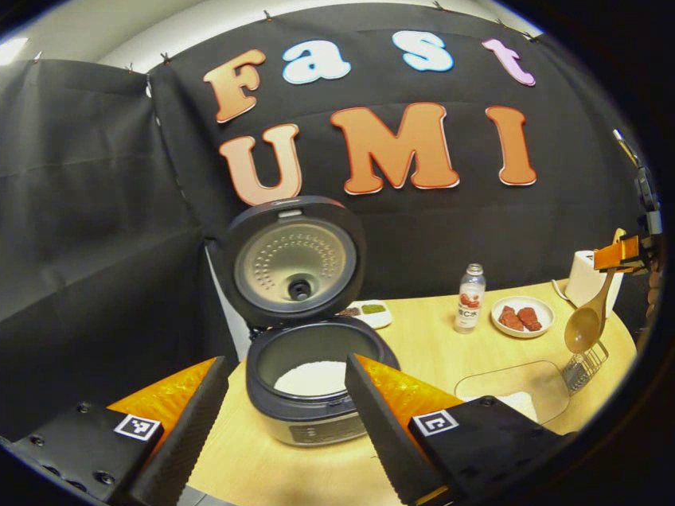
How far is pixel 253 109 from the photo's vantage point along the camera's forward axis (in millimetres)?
752

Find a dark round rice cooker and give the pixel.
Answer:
[312,395]

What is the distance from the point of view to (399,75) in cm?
58.3

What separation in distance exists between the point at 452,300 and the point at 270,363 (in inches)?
23.63

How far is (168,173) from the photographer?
0.85 metres

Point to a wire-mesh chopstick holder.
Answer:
[583,367]

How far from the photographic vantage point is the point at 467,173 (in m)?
0.65

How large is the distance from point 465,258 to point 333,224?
561 millimetres

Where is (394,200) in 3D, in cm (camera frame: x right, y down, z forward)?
(17.9, -17.9, 75.1)

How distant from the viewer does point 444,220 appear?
2.371ft

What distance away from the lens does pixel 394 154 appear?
69.3cm

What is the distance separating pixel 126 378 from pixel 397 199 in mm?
1086

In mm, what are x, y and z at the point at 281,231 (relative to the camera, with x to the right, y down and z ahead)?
(-83, -36, 370)

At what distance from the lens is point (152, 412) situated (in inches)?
2.41

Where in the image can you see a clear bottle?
(470,310)

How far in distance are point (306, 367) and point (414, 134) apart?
0.74 metres

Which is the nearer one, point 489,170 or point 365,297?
point 489,170

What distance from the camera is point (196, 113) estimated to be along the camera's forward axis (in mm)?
815

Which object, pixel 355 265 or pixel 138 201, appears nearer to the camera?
pixel 355 265

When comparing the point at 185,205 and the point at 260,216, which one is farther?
the point at 185,205
